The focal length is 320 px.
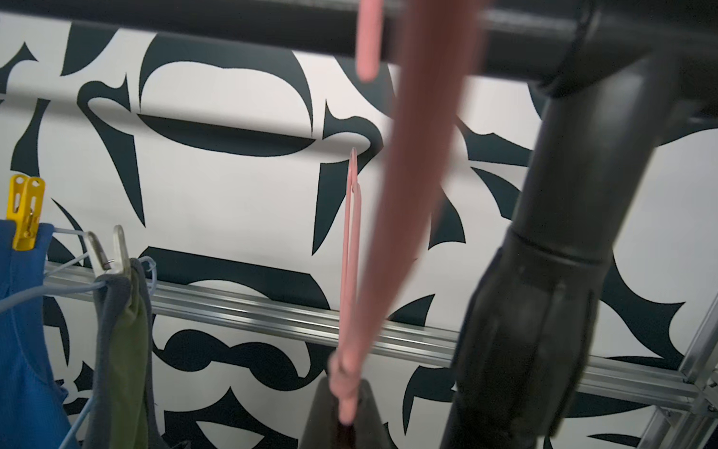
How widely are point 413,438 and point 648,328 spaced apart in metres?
0.330

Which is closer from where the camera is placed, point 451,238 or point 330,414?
point 330,414

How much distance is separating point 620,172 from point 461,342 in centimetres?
6.1

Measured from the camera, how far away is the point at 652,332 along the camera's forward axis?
0.386 m

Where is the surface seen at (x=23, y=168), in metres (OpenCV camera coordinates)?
(-0.436, -0.069, 0.409)

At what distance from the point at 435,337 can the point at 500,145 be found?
0.764 feet

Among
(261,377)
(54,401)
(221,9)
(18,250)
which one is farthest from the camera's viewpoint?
(261,377)

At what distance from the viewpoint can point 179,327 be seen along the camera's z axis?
475 mm

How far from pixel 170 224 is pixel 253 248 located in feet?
0.367

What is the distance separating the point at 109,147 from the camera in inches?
15.23

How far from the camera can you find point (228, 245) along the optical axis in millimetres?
420

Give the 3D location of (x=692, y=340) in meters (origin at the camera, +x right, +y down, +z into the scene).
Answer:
(0.386, 0.124, 0.380)

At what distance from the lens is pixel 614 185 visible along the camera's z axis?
0.232 feet

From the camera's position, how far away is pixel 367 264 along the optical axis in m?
0.099

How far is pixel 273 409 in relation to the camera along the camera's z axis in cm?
50.4

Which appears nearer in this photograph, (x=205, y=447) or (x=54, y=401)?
(x=54, y=401)

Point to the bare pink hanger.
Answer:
(425, 120)

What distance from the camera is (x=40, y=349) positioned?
0.289 m
